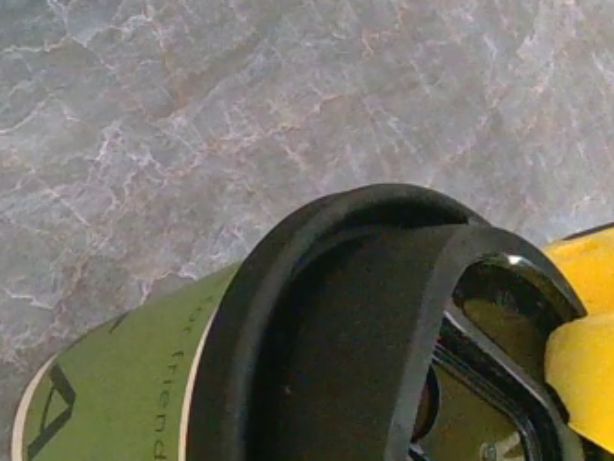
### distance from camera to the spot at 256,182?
25.4 centimeters

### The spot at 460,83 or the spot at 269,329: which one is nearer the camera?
the spot at 269,329

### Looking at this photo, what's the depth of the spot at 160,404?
10.7 centimeters

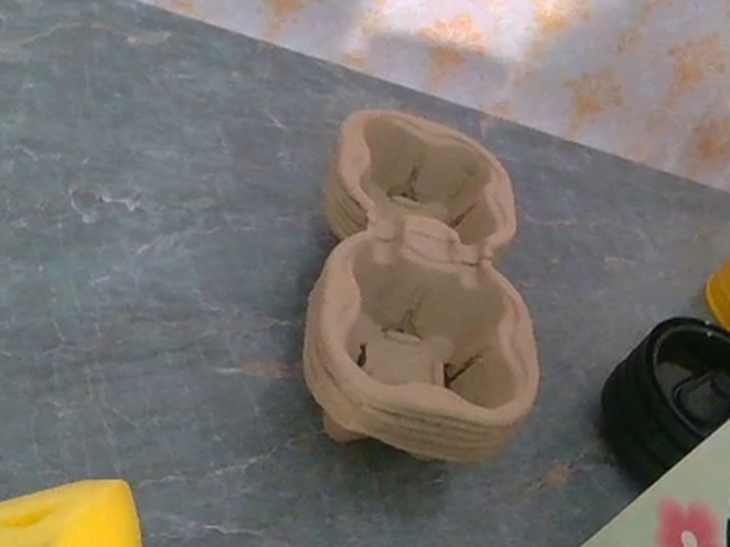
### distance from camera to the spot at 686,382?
41.9 centimeters

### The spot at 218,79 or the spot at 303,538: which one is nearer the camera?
the spot at 303,538

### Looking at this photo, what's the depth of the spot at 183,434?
34.7 centimeters

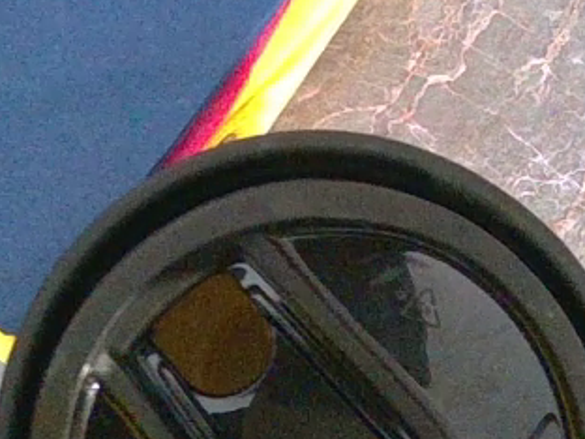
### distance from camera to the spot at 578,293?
9.8 centimeters

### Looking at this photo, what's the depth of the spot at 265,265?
8.9 centimeters

